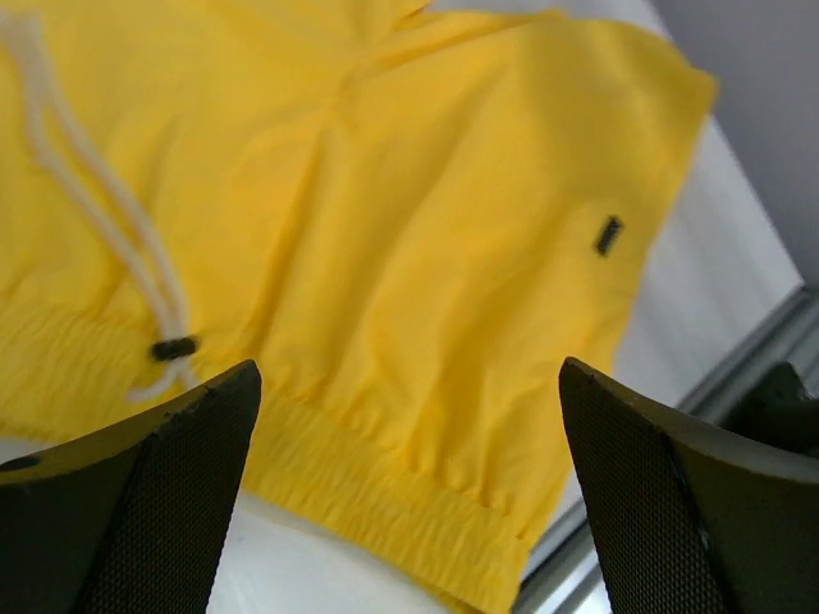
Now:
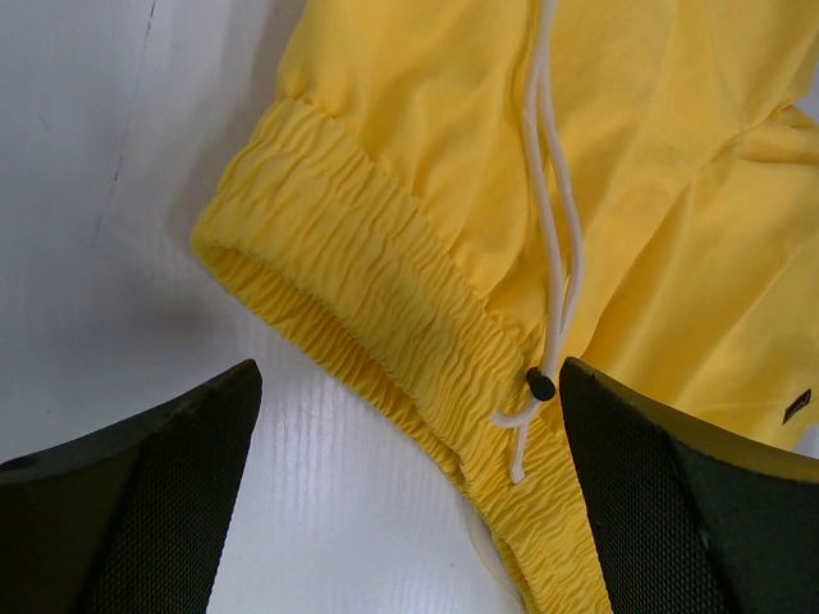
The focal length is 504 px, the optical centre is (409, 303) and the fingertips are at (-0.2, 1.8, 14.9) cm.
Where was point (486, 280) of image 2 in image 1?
[72, 294]
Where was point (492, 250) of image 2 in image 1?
[59, 268]
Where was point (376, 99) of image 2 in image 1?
out of view
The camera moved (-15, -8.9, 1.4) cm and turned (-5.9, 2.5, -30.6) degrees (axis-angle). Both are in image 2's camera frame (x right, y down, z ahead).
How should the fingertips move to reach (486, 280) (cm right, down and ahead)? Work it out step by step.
Same point in image 1: (72, 294)
Lens distortion: small
Without the rotation = (72, 294) rotated by (5.9, -2.5, 30.6) degrees = (100, 57)
Parallax in x = 100 - 486 = -386 px
Pixels from centre = 100 - 409 = -309 px
Depth = (focal length · move right - pixels from centre · move ahead) / parallax = (504 · (-15) - (-309) · 1.4) / (-386) = (-7560 - (-432.6)) / (-386) = -7127.4 / (-386) = 18.5 cm
Right of the camera = (x - centre x) · depth / focal length = (486 - 409) · 18.5 / 504 = 2.8 cm
Down from the camera = (y - centre y) · depth / focal length = (280 - 303) · 18.5 / 504 = -0.8 cm
From the fingertips = (right, down, depth) - fingertips = (2.8, -0.8, 18.5) - (-0.2, 1.8, 14.9) = (3.0, -2.6, 3.6) cm
Would the fingertips close on that exact spot? no
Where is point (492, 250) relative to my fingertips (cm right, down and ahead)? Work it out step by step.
Same point in image 1: (59, 268)
Lens distortion: small
Without the rotation = (59, 268) rotated by (5.9, -2.5, 30.6) degrees = (100, 24)
Parallax in x = 100 - 492 = -392 px
Pixels from centre = 100 - 409 = -309 px
Depth = (focal length · move right - pixels from centre · move ahead) / parallax = (504 · (-15) - (-309) · 1.4) / (-392) = (-7560 - (-432.6)) / (-392) = -7127.4 / (-392) = 18.2 cm
Right of the camera = (x - centre x) · depth / focal length = (492 - 409) · 18.2 / 504 = 3.0 cm
Down from the camera = (y - centre y) · depth / focal length = (250 - 303) · 18.2 / 504 = -1.9 cm
From the fingertips = (right, down, depth) - fingertips = (3.0, -1.9, 18.2) - (-0.2, 1.8, 14.9) = (3.2, -3.7, 3.3) cm
Would the fingertips close on that exact spot? no
